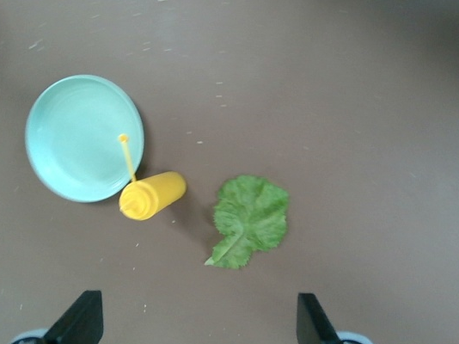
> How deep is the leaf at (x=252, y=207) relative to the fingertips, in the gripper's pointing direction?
I'd say 34.9 centimetres.
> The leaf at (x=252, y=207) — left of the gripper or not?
Nope
